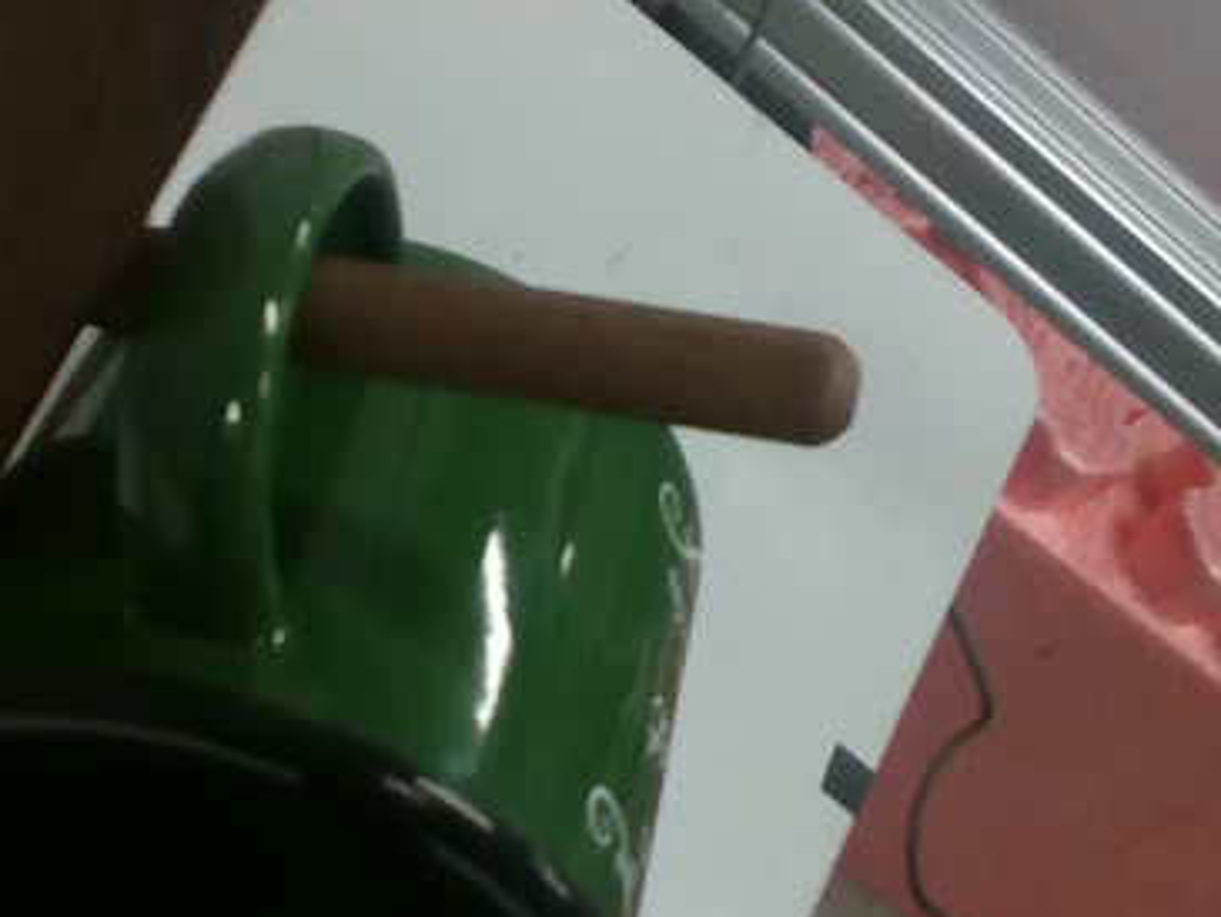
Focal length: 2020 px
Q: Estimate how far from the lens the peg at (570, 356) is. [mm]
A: ~164 millimetres
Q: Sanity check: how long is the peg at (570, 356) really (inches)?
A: ~1.8 inches
